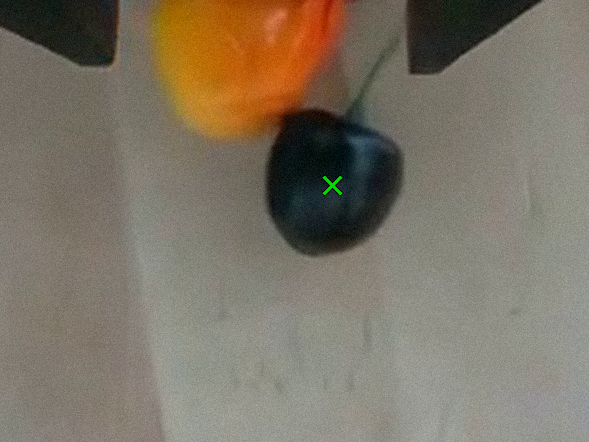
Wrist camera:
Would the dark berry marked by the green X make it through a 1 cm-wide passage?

no

